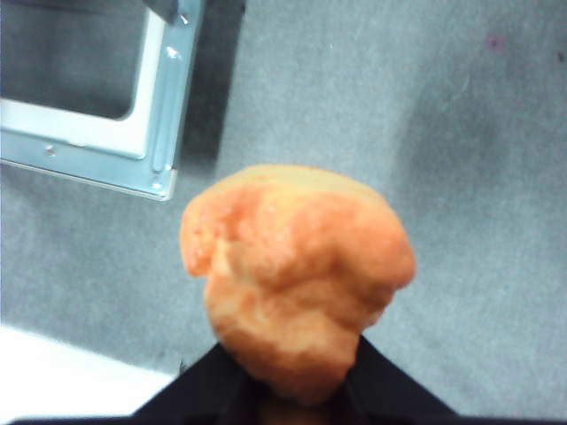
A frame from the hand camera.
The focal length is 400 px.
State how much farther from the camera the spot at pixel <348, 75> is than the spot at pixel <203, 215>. 0.172 m
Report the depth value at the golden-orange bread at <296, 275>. 0.073 m
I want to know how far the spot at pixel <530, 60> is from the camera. 0.232 m
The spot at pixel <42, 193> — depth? 0.307 m
